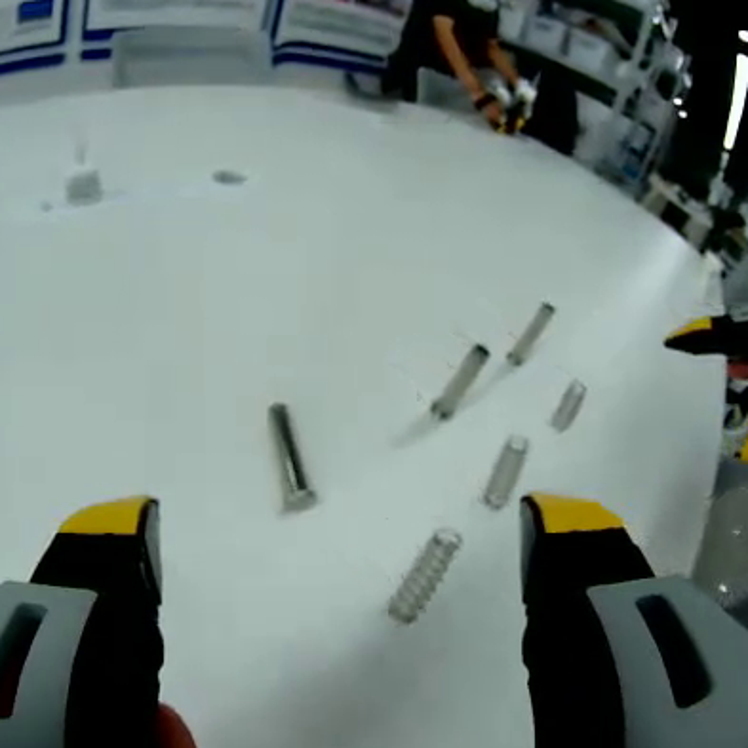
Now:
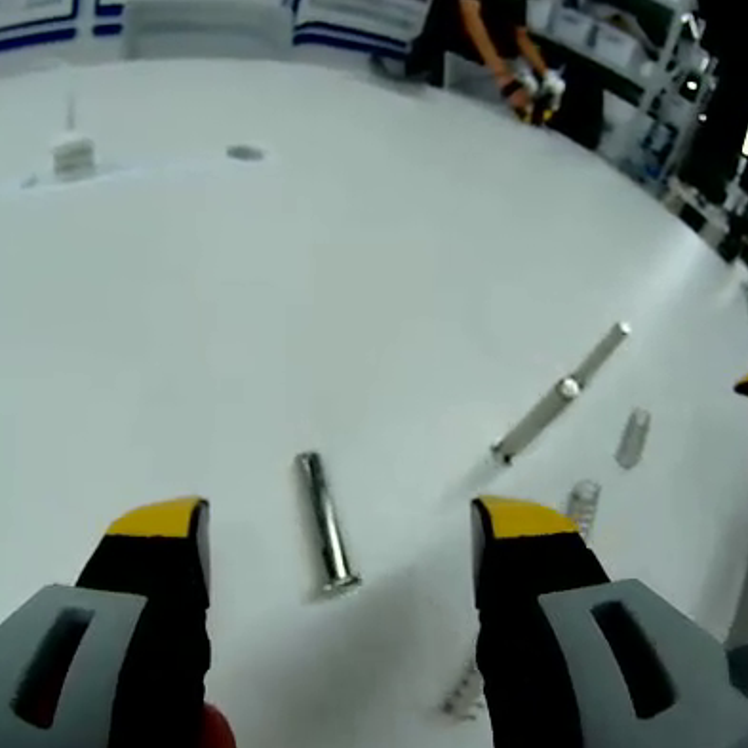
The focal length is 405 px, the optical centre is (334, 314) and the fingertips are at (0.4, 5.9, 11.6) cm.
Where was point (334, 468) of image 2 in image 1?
[300, 415]
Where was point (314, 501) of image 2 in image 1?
[283, 440]
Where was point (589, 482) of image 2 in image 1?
[520, 435]
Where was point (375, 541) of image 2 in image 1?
[332, 470]
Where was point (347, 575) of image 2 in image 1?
[307, 491]
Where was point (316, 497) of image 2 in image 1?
[285, 437]
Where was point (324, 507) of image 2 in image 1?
[290, 441]
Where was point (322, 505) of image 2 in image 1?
[288, 440]
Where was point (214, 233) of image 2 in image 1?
[206, 247]
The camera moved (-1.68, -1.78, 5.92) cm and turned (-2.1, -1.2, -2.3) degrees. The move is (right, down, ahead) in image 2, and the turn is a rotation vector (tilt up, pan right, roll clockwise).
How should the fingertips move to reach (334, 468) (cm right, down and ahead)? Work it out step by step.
Match in image 1: (300, 415)
Lens distortion: small
Without the rotation = (300, 415) rotated by (2.1, 1.2, 2.3) degrees = (305, 398)
Disparity in y = 398 - 468 = -70 px
Pixels from centre = 398 - 314 = 84 px
Depth = (focal length * move down - pixels from centre * move ahead) / disparity = (405 * (-1.78) - 84 * 5.92) / (-70) = (-720.9 - 497.28) / (-70) = -1218.18 / (-70) = 17.4 cm
Right of the camera ≈ 0.0 cm
Down from the camera ≈ 7.0 cm
From the fingertips = (right, down, depth) - fingertips = (0.0, 7.0, 17.4) - (0.4, 5.9, 11.6) = (-0.4, 1.1, 5.8) cm
Between the fingers? no
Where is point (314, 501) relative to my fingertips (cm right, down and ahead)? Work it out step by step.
Match in image 1: (283, 440)
Lens distortion: too large to triangulate
Depth by eye ≈ 14.7 cm
Right of the camera ≈ -0.7 cm
Down from the camera ≈ 7.4 cm
From the fingertips = (right, down, depth) - fingertips = (-0.7, 7.4, 14.7) - (0.4, 5.9, 11.6) = (-1.1, 1.5, 3.1) cm
Between the fingers? no
